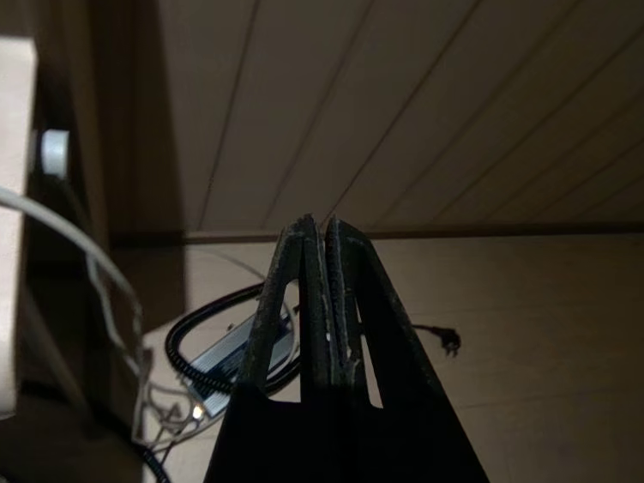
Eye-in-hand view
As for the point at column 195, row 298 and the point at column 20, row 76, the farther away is the point at column 195, row 298.
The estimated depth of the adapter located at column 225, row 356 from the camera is 993 mm.
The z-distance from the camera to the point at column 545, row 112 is 819 mm.
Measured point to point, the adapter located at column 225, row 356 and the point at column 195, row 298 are 126 mm apart.
